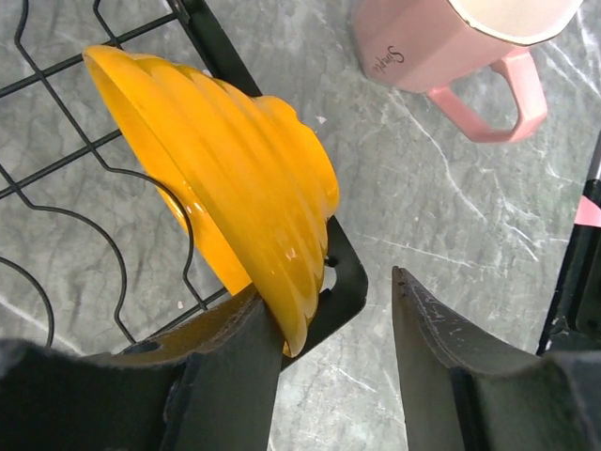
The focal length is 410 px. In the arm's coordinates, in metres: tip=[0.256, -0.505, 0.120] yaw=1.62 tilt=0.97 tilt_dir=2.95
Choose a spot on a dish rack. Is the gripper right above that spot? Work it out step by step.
Dish rack: at (343, 296)
Where the gripper would land: (293, 263)
Offset right in the picture ≈ 0.016 m
Offset up in the picture ≈ -0.015 m
Picture right, in the arm's axes = (cos(yaw), sin(yaw)) = (cos(1.62), sin(1.62)) = (-0.049, 0.999)
Picture up, in the arm's axes = (-sin(yaw), cos(yaw)) = (-0.999, -0.049)
Move = offset right × picture right + offset up × picture up = 0.016 × (-0.049, 0.999) + (-0.015) × (-0.999, -0.049) = (0.014, 0.017) m
New position = tip + move = (0.256, -0.505) + (0.014, 0.017) = (0.270, -0.488) m
Length of the move = √(0.014² + 0.017²) = 0.022 m
Lined up (within 0.02 m)? 0.022 ≥ 0.02, so no
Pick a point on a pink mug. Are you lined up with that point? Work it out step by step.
Pink mug: at (426, 39)
Where the gripper would land: (293, 263)
Offset right in the picture ≈ 0.041 m
Offset up in the picture ≈ 0.099 m
Picture right, in the arm's axes = (cos(yaw), sin(yaw)) = (cos(1.62), sin(1.62)) = (-0.049, 0.999)
Picture up, in the arm's axes = (-sin(yaw), cos(yaw)) = (-0.999, -0.049)
Move = offset right × picture right + offset up × picture up = 0.041 × (-0.049, 0.999) + 0.099 × (-0.999, -0.049) = (-0.101, 0.036) m
New position = tip + move = (0.256, -0.505) + (-0.101, 0.036) = (0.155, -0.469) m
Length of the move = √((-0.101)² + 0.036²) = 0.107 m
Lined up (within 0.02 m)? 0.107 ≥ 0.02, so no
